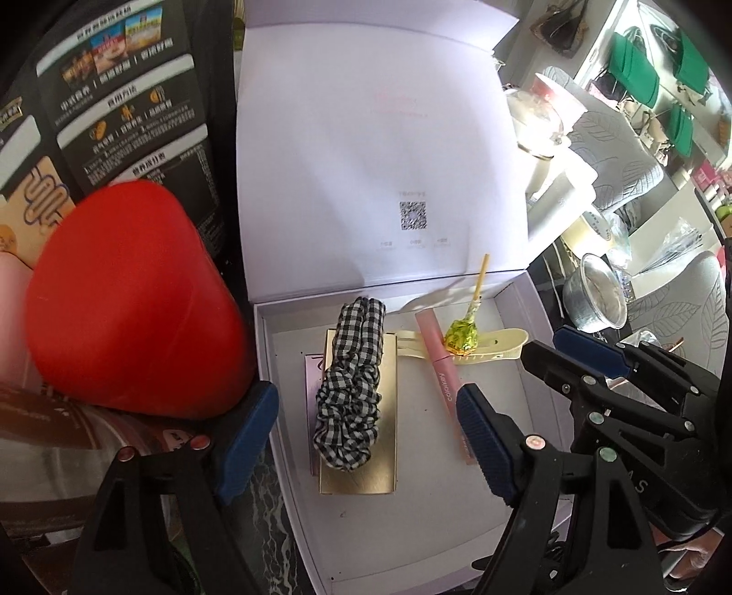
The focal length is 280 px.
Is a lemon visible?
no
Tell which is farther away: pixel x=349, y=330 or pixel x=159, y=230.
pixel x=349, y=330
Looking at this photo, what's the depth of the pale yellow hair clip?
19.8 centimeters
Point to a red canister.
x=128, y=302
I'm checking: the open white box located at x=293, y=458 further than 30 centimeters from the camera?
no
